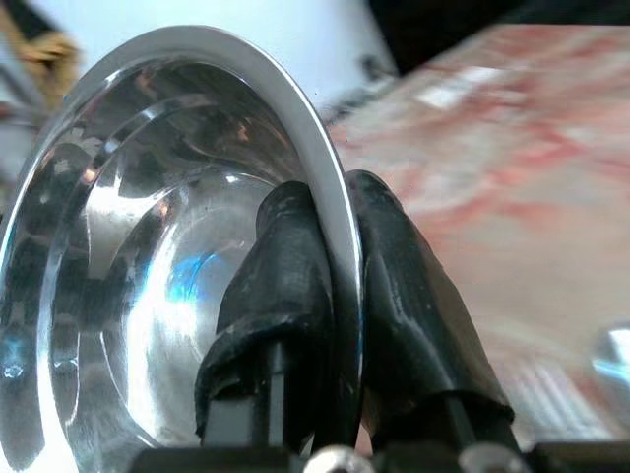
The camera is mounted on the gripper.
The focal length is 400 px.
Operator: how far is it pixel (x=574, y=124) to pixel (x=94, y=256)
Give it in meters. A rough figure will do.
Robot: The distance separating pixel (x=574, y=124) and pixel (x=94, y=256) is roughly 0.43 m.
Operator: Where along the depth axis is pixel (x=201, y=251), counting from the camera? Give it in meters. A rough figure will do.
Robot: Pixel (x=201, y=251) appears at a camera distance of 0.14 m.
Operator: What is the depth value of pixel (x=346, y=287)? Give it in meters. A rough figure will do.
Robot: Pixel (x=346, y=287) is at a depth of 0.06 m.
